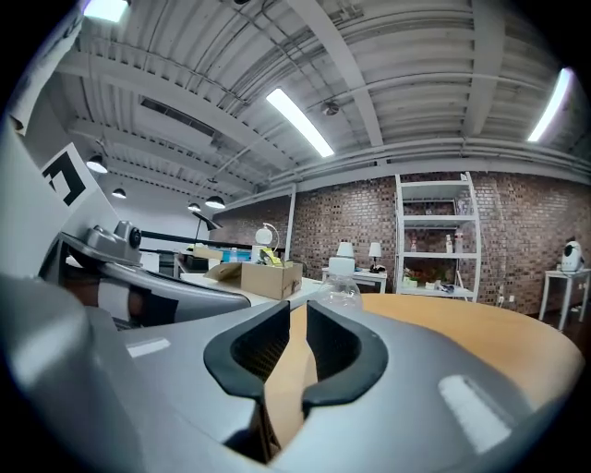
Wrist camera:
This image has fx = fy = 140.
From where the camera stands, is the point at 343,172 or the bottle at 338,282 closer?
the bottle at 338,282

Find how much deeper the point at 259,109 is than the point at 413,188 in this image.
0.8 feet

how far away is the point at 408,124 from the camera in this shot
4.7 feet

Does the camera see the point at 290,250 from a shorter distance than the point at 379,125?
no

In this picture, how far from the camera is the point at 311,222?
9.5 feet

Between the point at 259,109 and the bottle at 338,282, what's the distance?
8.2 feet

